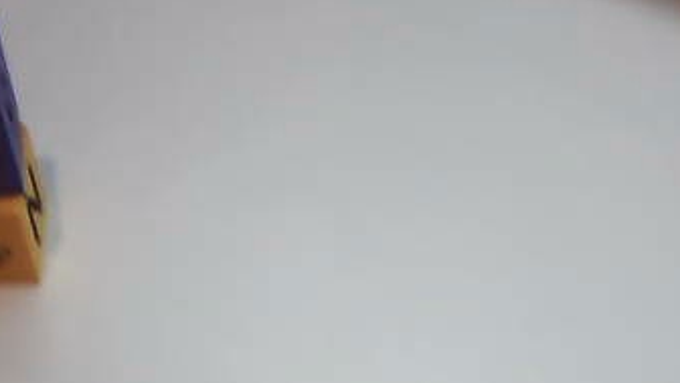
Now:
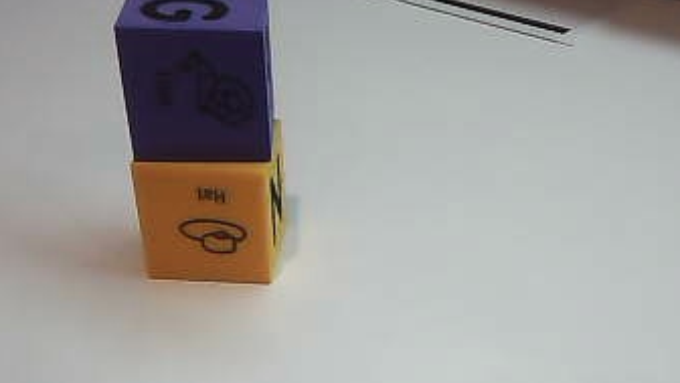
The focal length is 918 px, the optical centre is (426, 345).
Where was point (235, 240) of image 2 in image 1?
[1, 257]
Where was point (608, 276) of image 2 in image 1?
[343, 247]
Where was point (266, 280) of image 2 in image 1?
[36, 280]
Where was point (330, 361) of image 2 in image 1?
[104, 371]
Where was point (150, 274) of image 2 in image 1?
out of view
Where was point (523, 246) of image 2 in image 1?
[270, 213]
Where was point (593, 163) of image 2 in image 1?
[338, 92]
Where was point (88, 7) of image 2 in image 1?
out of view
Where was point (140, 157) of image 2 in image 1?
out of view
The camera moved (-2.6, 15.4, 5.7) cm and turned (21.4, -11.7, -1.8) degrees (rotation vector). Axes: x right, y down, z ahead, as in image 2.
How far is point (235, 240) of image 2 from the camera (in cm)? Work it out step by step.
Match in image 1: (1, 257)
Lens distortion: small
Corrected for the turn = (1, 257) rotated by (-21.4, 11.7, 1.8) degrees = (201, 592)
Shift in y = 592 - 240 = 352 px
Pixels from centre = 592 - 345 = 247 px
Depth = (focal length × move down - pixels from centre × move ahead) / shift = (918 × 15.4 - 247 × 5.7) / 352 = (14137.2 - 1407.9) / 352 = 12729.3 / 352 = 36.2 cm
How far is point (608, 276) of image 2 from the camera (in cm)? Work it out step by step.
Match in image 1: (343, 247)
Lens distortion: small
Corrected for the turn = (343, 247) rotated by (-21.4, 11.7, 1.8) degrees = (531, 598)
Shift in y = 598 - 276 = 322 px
Pixels from centre = 598 - 345 = 253 px
Depth = (focal length × move down - pixels from centre × move ahead) / shift = (918 × 15.4 - 253 × 5.7) / 322 = (14137.2 - 1442.1) / 322 = 12695.1 / 322 = 39.4 cm
